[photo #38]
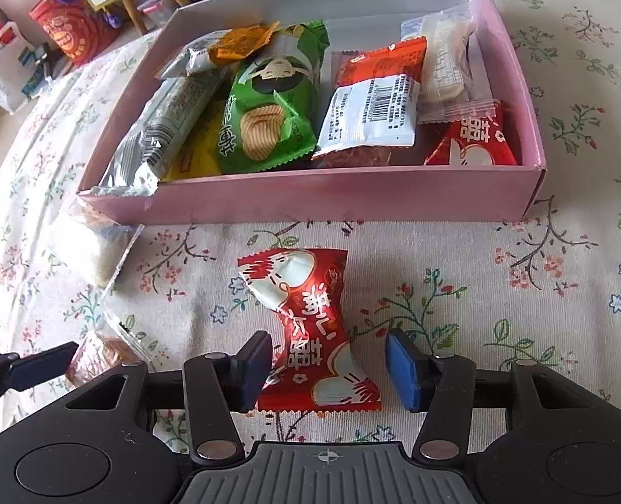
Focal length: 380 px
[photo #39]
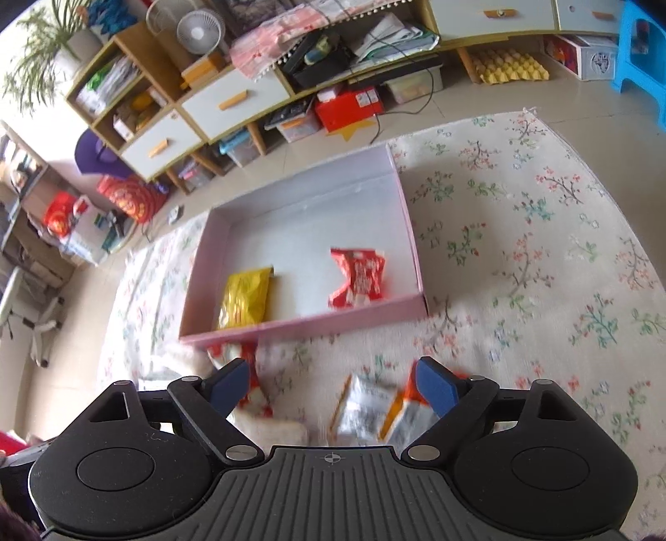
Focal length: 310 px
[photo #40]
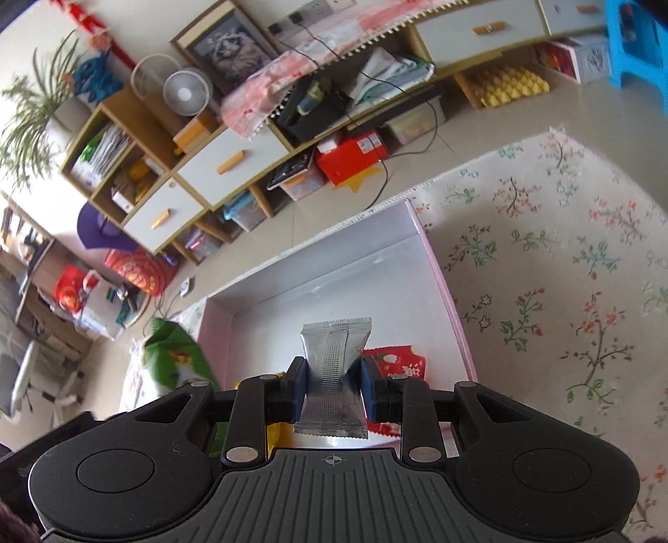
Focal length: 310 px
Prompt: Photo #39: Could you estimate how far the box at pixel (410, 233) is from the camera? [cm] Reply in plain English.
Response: About 25.0 centimetres.

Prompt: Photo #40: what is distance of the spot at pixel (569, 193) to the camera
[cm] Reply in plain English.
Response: The depth is 22.2 centimetres.

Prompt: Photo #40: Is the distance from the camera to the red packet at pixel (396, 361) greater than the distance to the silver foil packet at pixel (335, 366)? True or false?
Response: True

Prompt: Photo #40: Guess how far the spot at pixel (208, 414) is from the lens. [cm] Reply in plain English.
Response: I'd estimate 7.8 centimetres.

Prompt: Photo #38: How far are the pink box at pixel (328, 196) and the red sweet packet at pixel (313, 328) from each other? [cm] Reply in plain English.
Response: That's roughly 6.5 centimetres.

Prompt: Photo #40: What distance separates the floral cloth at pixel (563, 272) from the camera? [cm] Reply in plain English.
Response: Around 19.5 centimetres.

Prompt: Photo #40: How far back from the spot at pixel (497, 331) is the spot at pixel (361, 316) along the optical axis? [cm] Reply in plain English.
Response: The gap is 7.8 centimetres.

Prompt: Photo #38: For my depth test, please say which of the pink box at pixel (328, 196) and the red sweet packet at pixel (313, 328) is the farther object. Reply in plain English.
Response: Looks like the pink box.

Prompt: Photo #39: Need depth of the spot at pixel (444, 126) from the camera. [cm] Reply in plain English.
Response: Maybe 36.4 centimetres.

